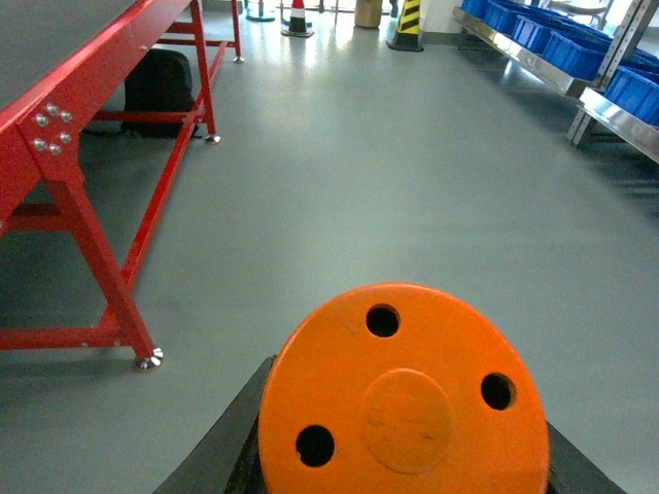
1. Determine the distance from pixel (18, 163) to pixel (131, 319). In cm, please.
53.4 cm
2. Guess how far pixel (469, 314) is from the lens. In cm, please.
6.8 cm
3. Give the depth of pixel (481, 425) relative to the camera. In cm, please.
6.4 cm
4. Estimate the real-world distance between pixel (125, 330) and pixel (481, 425). In cm, please.
115.5 cm
5. Along the viewing direction, how far away is pixel (125, 330) (cm)?
105.7 cm
